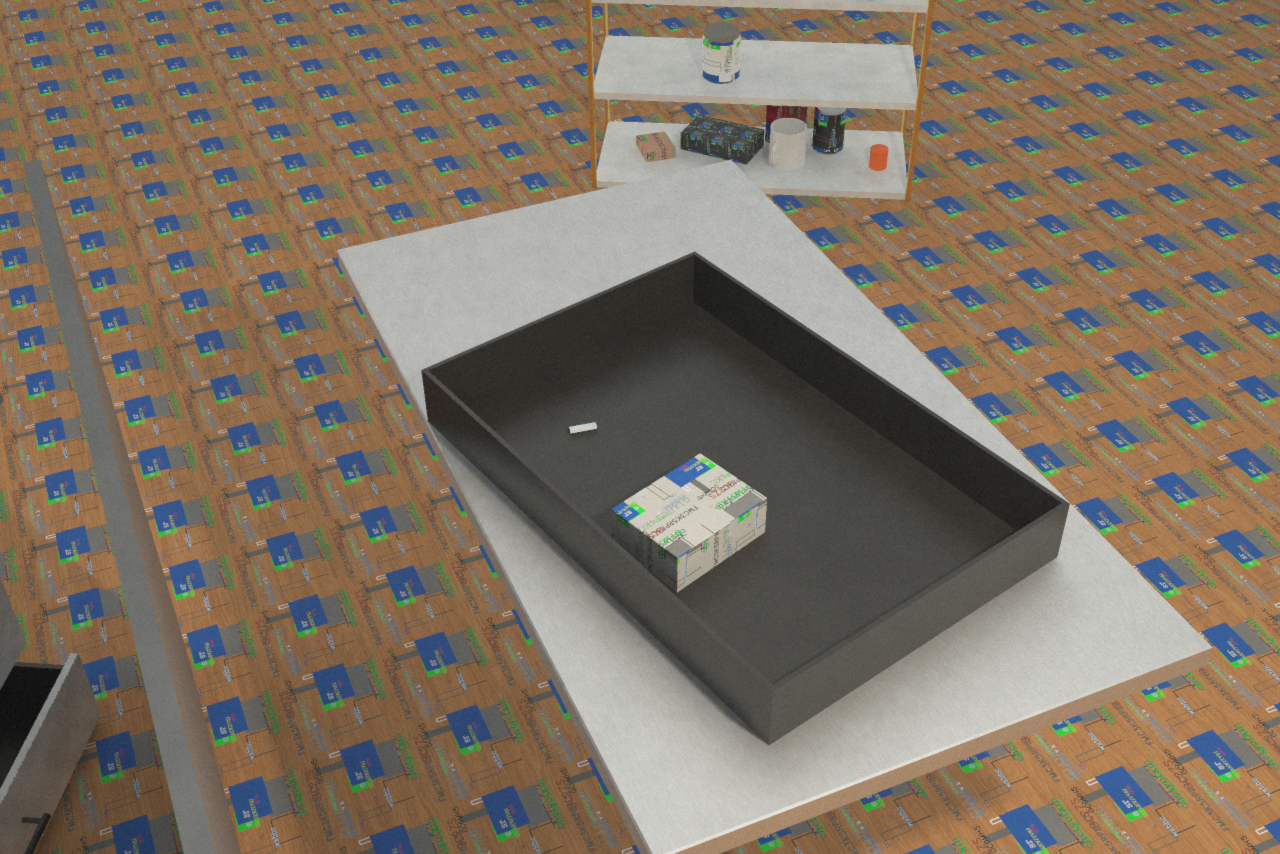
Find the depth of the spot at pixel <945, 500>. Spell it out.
five feet
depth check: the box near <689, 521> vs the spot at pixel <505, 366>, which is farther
the spot at pixel <505, 366>
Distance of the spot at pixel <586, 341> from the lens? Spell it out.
six feet
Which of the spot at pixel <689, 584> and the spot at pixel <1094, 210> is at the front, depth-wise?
the spot at pixel <689, 584>
